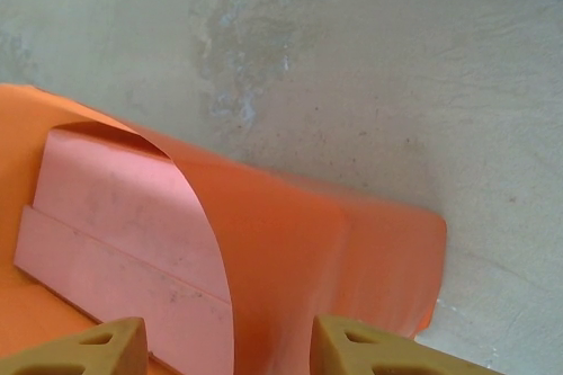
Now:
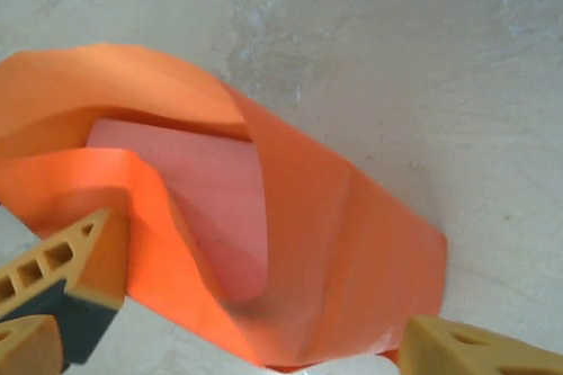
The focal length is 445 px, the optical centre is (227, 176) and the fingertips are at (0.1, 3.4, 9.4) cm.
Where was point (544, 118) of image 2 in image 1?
[556, 91]
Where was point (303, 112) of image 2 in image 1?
[291, 83]
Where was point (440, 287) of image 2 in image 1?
[439, 274]
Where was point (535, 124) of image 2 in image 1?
[546, 97]
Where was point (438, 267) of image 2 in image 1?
[438, 254]
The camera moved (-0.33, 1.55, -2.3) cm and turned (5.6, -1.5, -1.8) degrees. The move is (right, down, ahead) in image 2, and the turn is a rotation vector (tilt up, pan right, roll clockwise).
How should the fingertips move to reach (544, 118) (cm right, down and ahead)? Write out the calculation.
Match in image 1: (556, 91)
Lens distortion: small
Corrected for the turn = (556, 91) rotated by (-5.6, 1.5, 1.8) degrees = (572, 145)
Parallax in x = 572 - 544 = 28 px
Pixels from centre = 572 - 227 = 345 px
Depth = (focal length * move right - pixels from centre * move ahead) / parallax = (445 * (-0.33) - 345 * (-2.3)) / 28 = (-146.85 - (-793.5)) / 28 = 646.65 / 28 = 23.1 cm
Right of the camera: about 16.7 cm
Down from the camera: about -3.0 cm
Offset = (right, down, depth) - fingertips = (16.7, -3.0, 23.1) - (0.1, 3.4, 9.4) = (16.6, -6.4, 13.7) cm
Between the fingers? no
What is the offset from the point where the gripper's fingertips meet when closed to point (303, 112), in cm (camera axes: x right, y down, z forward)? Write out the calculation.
Match in image 1: (291, 83)
Lens distortion: small
Corrected for the turn = (291, 83) rotated by (-5.6, 1.5, 1.8) degrees = (304, 130)
Parallax in y = 130 - 112 = 18 px
Pixels from centre = 130 - 176 = -46 px
Depth = (focal length * move down - pixels from centre * move ahead) / parallax = (445 * 1.55 - (-46) * (-2.3)) / 18 = (689.75 - 105.8) / 18 = 583.95 / 18 = 32.4 cm
Right of the camera = (x - centre x) * depth / focal length = (303 - 227) * 32.4 / 445 = 5.5 cm
Down from the camera = (y - centre y) * depth / focal length = (112 - 176) * 32.4 / 445 = -4.7 cm
Offset = (right, down, depth) - fingertips = (5.5, -4.7, 32.4) - (0.1, 3.4, 9.4) = (5.4, -8.1, 23.0) cm
Between the fingers? no
